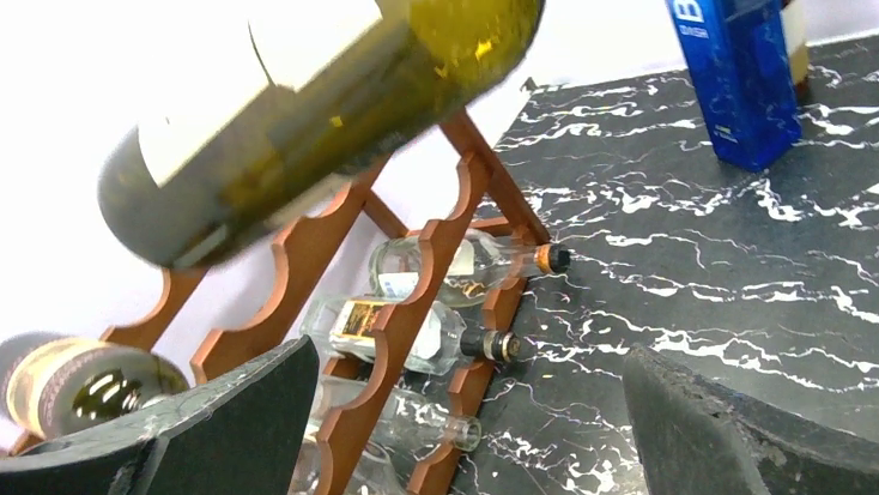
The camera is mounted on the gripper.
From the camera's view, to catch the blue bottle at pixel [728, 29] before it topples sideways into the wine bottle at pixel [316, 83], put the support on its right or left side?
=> Left.
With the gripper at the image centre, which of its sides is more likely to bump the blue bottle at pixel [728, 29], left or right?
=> Right.
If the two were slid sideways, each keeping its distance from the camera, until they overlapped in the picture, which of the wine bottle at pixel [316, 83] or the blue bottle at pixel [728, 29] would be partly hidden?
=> The blue bottle.
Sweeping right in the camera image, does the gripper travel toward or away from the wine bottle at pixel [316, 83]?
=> Away from.
